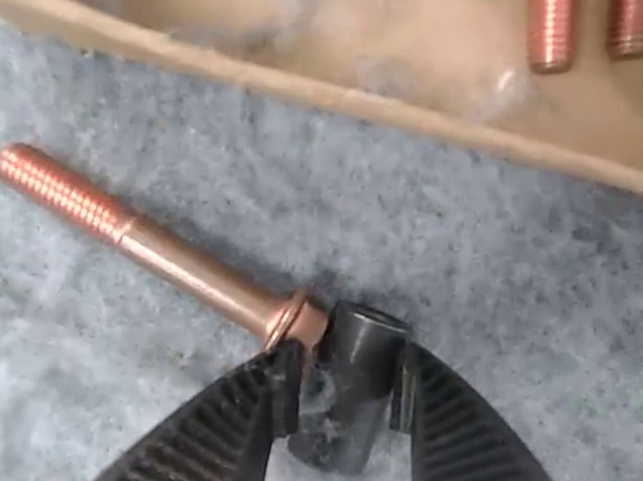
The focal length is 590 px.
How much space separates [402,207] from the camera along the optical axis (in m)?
0.129

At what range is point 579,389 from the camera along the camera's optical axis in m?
0.133

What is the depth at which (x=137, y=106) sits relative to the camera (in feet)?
0.412

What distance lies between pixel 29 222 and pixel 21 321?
2.1 centimetres

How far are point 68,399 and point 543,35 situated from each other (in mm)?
128

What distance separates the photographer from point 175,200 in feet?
0.418

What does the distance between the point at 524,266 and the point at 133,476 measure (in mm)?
91

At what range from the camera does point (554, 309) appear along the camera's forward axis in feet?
0.432

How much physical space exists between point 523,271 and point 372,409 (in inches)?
1.83

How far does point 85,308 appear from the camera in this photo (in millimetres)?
128

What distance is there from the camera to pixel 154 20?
12.5 centimetres

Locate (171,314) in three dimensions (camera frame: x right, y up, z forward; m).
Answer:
(-0.033, -0.016, 0.129)

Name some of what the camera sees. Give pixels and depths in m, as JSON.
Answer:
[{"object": "black sleeve", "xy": [352, 391], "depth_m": 0.117}, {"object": "bolt", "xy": [150, 241], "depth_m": 0.122}]

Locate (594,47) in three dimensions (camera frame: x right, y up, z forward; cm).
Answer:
(5.9, 4.2, 12.7)

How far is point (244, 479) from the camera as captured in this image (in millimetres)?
95
